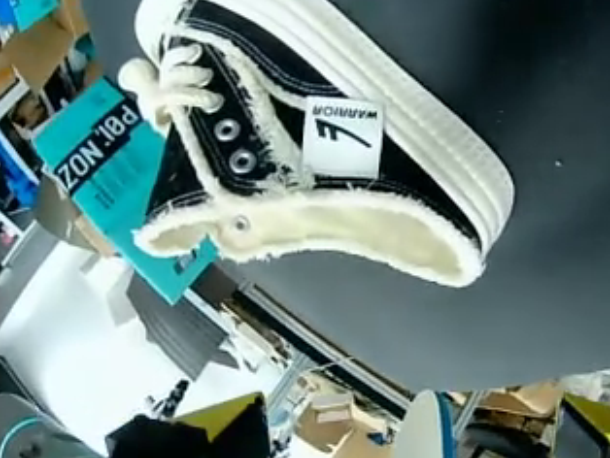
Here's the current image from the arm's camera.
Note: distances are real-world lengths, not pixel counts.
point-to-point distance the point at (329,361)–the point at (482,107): 132.2 centimeters
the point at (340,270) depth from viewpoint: 44.8 centimeters
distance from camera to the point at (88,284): 325.2 centimeters
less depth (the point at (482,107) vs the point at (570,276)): the point at (482,107)
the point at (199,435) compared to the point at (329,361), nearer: the point at (199,435)
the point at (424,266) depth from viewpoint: 21.6 centimeters
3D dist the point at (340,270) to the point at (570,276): 27.0 centimeters
